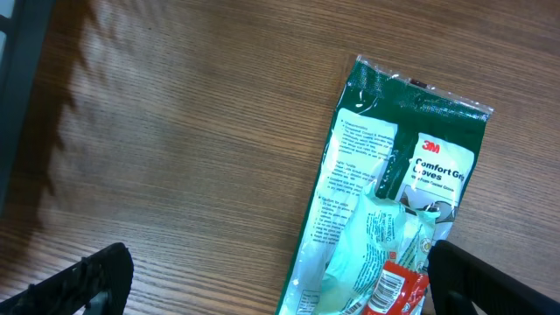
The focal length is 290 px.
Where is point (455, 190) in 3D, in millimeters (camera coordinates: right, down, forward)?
(152, 28, 246)

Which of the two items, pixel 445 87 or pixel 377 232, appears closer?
pixel 377 232

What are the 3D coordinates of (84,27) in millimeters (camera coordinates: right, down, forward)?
(-165, -110, 236)

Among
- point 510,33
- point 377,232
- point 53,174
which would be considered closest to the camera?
point 377,232

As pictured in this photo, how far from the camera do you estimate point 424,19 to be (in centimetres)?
25.5

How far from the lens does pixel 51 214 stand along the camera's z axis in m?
0.24

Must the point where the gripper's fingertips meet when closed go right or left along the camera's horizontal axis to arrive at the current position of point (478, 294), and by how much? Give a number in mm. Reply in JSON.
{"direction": "right", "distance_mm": 51}

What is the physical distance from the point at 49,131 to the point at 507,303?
0.31 metres

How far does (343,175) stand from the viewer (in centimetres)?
23.8

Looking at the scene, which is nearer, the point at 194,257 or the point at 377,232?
the point at 377,232

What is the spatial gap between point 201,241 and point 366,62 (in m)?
0.21

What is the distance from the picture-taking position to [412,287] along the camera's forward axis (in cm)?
19.1

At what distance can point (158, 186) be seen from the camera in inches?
9.59

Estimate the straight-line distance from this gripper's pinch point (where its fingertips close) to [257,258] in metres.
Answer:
0.17

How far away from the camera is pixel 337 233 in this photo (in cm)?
23.8

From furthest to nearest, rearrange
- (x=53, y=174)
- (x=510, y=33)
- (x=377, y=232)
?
(x=510, y=33) → (x=53, y=174) → (x=377, y=232)

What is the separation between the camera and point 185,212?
0.806 ft

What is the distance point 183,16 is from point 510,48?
297 millimetres

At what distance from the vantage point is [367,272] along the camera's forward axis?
0.673ft

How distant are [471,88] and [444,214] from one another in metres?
0.12

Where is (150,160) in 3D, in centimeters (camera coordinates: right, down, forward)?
(-11.2, 0.2, 24.2)

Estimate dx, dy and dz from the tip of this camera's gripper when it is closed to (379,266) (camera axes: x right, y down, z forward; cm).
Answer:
(7.1, 4.3, 10.6)

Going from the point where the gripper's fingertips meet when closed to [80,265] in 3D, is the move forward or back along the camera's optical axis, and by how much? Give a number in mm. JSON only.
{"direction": "back", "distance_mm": 21}

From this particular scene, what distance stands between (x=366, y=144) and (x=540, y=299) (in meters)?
0.18

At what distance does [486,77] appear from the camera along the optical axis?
10.22 inches

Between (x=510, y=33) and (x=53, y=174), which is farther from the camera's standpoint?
(x=510, y=33)

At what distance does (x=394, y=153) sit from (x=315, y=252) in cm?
10.6
